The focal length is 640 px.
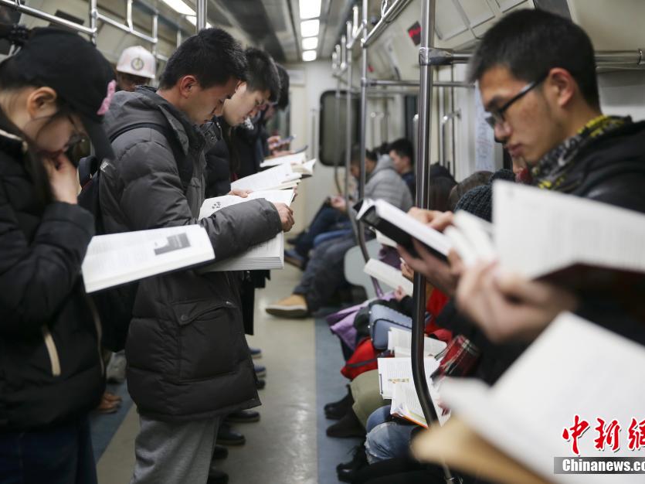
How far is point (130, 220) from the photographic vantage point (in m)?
2.03

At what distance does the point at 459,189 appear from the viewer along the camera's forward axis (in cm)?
302

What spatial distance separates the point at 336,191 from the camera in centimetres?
1114

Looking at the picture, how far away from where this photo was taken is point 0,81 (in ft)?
4.79

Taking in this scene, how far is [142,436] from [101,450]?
1.31m

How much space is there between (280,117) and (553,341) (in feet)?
35.1

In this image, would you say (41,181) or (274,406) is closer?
(41,181)

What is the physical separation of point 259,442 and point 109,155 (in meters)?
2.35

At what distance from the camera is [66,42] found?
4.89 ft

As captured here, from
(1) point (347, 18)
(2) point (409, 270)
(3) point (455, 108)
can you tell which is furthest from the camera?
(1) point (347, 18)

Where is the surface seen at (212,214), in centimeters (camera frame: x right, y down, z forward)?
(-35, -9, 208)

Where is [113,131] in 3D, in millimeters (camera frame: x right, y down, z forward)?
(-669, -356, 2075)

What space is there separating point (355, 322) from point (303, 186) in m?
7.63

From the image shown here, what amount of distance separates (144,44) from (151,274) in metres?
4.94

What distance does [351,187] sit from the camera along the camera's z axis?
340 inches

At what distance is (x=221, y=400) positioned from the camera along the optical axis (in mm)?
2138

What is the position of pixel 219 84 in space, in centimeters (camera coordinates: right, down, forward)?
(-36, -54, 223)

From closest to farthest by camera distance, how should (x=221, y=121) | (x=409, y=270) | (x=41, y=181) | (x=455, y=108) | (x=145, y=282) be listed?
1. (x=41, y=181)
2. (x=145, y=282)
3. (x=409, y=270)
4. (x=221, y=121)
5. (x=455, y=108)

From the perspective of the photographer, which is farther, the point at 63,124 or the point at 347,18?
the point at 347,18

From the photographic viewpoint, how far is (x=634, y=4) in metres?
2.31

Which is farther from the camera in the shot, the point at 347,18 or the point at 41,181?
the point at 347,18

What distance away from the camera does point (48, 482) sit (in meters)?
1.50

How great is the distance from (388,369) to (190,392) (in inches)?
37.4
